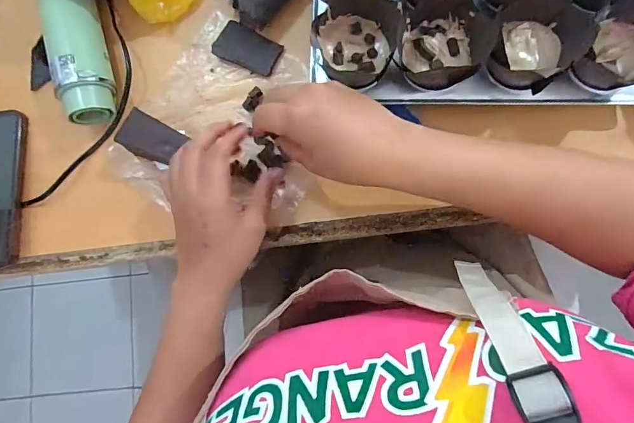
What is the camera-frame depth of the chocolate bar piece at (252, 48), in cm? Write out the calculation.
Edges: (218, 34), (275, 65)
Actual size parallel to the image plane ~ 6.8 cm
Size in pixels = sqrt((275 - 218)**2 + (65 - 34)**2) = 65 px
Focal length ~ 400 px
Depth = focal length * actual size / size in pixels = 400 * 6.8 / 65 = 41.8 cm
